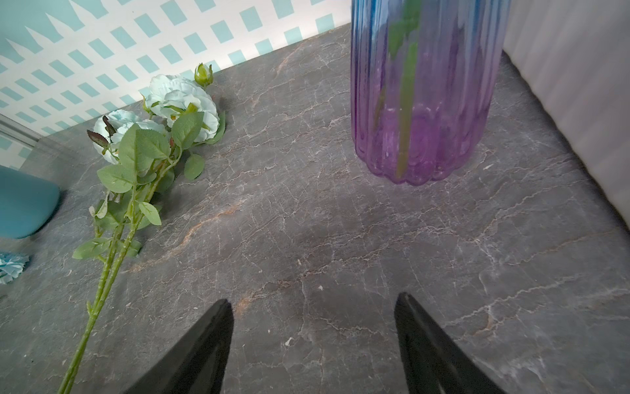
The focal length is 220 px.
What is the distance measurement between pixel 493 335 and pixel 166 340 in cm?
28.2

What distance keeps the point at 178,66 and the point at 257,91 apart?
0.234 m

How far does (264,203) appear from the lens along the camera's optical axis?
256mm

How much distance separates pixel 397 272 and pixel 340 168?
0.368ft

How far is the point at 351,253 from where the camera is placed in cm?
20.1

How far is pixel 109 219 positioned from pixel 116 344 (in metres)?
0.132

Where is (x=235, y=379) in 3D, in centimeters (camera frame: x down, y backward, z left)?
(14.9, -18.6, 6.3)

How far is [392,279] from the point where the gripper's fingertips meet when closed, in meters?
0.111

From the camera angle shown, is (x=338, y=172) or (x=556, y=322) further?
(x=338, y=172)

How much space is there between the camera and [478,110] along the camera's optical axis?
0.514ft

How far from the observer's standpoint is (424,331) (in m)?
0.073

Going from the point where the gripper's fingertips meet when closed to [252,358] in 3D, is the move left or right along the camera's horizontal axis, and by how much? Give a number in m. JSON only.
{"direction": "left", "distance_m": 0.050}

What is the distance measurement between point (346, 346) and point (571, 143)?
23.2 cm

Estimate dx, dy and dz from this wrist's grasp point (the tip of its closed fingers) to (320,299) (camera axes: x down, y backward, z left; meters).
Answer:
(0.038, -0.097, -0.009)

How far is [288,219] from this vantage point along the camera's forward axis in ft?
0.777

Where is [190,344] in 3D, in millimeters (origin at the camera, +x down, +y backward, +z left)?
(45, -69, 37)

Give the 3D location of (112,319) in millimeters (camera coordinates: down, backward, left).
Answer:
(139, -254, 228)

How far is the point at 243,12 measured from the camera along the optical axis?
1.269 ft

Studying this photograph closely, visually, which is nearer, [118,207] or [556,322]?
[556,322]

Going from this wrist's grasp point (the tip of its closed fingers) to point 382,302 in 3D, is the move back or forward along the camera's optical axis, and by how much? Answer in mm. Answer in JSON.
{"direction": "forward", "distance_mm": 81}

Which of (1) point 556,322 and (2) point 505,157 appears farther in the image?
(2) point 505,157

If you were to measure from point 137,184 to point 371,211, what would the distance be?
0.267 meters

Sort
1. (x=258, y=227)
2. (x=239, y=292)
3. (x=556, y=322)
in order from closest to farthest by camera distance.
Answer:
(x=556, y=322) → (x=239, y=292) → (x=258, y=227)

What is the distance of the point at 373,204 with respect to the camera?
214 millimetres

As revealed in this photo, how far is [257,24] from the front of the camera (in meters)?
0.401

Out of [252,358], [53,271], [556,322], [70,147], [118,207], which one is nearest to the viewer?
[556,322]

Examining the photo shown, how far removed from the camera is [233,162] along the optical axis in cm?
30.5
